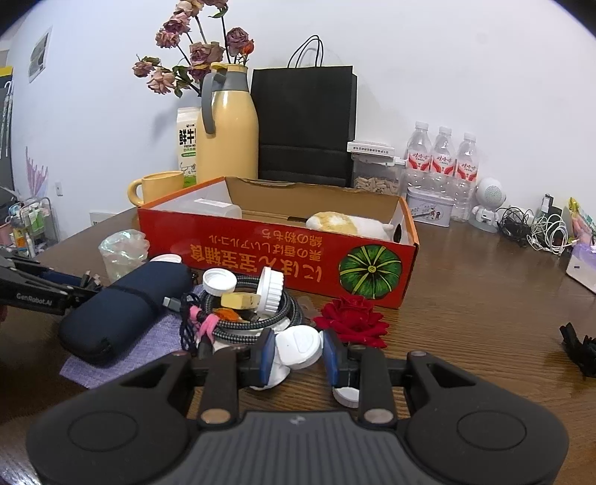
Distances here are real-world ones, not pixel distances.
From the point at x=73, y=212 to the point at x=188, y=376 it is one hundred sixty-six centimetres.
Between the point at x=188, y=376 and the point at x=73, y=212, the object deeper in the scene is the point at x=73, y=212.
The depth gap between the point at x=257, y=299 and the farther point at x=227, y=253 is seven centimetres.
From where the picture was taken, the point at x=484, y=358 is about twenty centimetres away.
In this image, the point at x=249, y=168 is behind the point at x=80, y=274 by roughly twenty-six centimetres.
